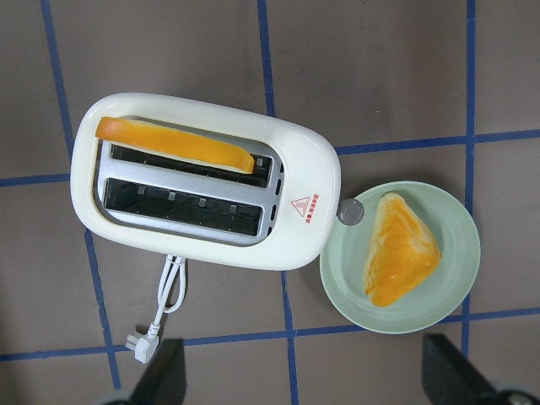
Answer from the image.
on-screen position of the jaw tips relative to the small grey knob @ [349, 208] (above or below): below
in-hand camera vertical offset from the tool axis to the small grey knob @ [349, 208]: up: 32 millimetres
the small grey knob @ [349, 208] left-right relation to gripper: right
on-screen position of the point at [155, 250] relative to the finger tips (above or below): above
